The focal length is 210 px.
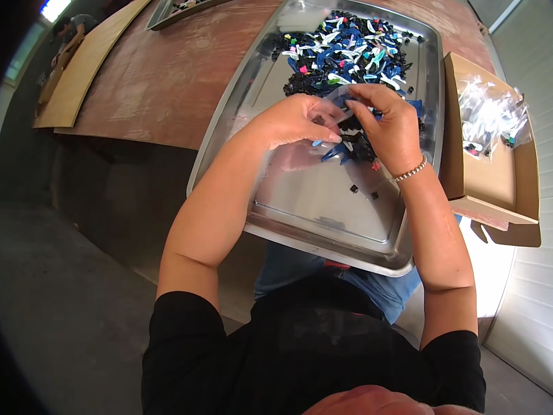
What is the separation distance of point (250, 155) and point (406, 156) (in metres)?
0.188

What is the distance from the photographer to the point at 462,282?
0.638 feet

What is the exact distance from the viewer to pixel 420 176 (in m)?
0.205

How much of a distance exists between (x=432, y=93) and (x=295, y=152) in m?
0.311

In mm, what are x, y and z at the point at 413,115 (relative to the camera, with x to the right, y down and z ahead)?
(151, -105, 187)

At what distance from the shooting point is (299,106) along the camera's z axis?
25.8cm

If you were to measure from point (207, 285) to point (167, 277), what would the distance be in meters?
0.055

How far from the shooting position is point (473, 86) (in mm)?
237

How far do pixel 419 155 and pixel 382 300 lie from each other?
364mm

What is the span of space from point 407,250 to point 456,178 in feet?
0.477

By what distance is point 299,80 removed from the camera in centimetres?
34.9

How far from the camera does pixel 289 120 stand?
0.254 meters

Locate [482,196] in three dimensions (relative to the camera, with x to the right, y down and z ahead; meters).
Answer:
(0.405, -0.023, 0.272)

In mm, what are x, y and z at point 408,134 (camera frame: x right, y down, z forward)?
(144, -82, 193)

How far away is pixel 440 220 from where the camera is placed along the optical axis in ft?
0.678

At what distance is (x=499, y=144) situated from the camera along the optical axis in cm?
26.8

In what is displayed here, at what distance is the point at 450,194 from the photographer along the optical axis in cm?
25.7
